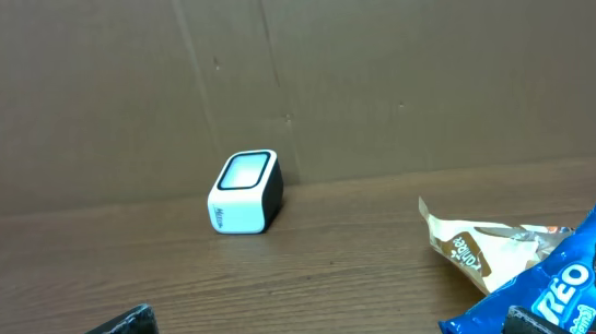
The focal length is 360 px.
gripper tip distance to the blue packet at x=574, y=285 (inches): 8.0
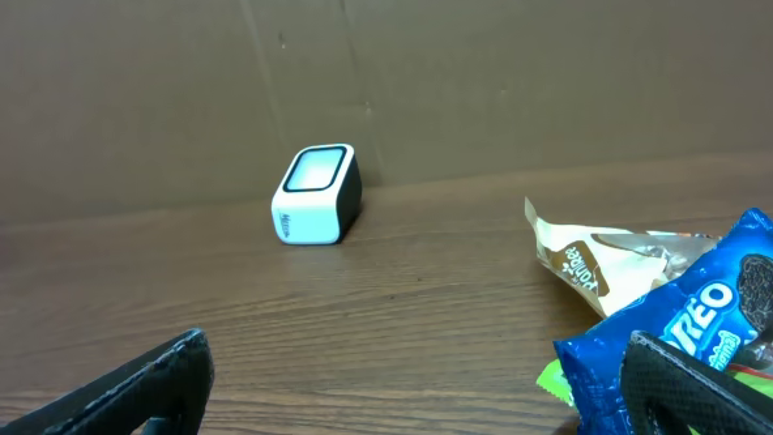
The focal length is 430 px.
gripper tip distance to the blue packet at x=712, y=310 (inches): 7.9
